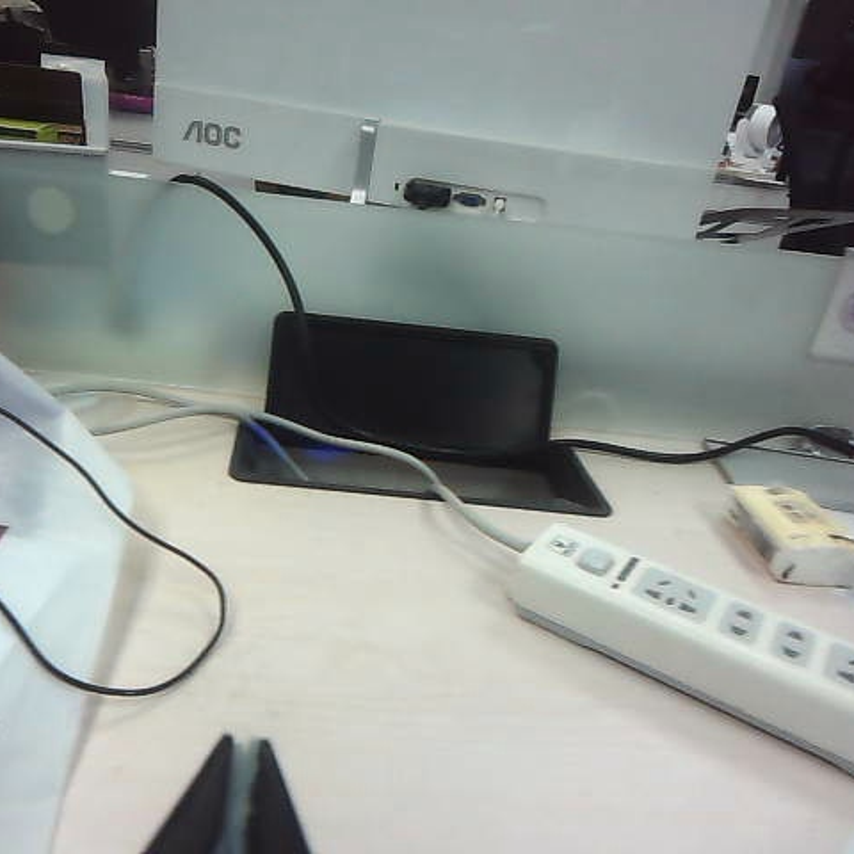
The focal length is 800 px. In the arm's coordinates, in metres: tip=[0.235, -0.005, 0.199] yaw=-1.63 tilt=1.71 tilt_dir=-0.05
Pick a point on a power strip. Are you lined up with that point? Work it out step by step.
Power strip: pixel (799, 684)
Where the gripper would land if lowered straight down: below the image
Error right in the image ≈ 0.230 m
Error up in the image ≈ 0.221 m
Image right, in the arm's axes = (cos(yaw), sin(yaw)) = (cos(-1.63), sin(-1.63)) = (-0.059, -0.998)
Image up, in the arm's axes = (-sin(yaw), cos(yaw)) = (0.998, -0.059)
Move = error right · image right + error up · image up = 0.230 · (-0.059, -0.998) + 0.221 · (0.998, -0.059) = (0.207, -0.243) m
New position = tip + move = (0.235, -0.005) + (0.207, -0.243) = (0.442, -0.248) m
Distance to move = √(0.207² + (-0.243)²) = 0.319 m
Lined up (within 0.02 m)? 0.319 ≥ 0.02, so no
